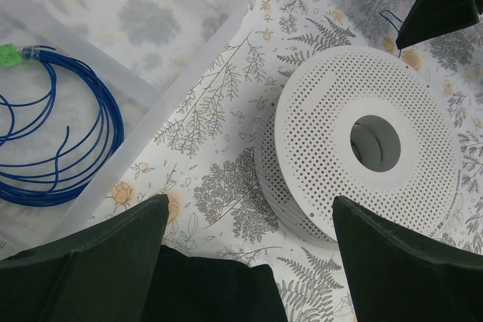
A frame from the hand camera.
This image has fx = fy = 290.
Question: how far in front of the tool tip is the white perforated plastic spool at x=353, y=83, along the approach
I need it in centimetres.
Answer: 15.3 cm

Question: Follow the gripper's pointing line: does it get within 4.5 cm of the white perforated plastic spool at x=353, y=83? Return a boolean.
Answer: false

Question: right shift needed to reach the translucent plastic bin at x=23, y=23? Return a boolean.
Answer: false

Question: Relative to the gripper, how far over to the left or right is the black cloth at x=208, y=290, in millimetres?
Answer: left by 34 mm

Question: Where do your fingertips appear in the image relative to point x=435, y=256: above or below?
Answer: above

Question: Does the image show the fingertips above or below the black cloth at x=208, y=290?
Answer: above

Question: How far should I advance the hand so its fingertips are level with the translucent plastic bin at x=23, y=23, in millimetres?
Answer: 190 mm

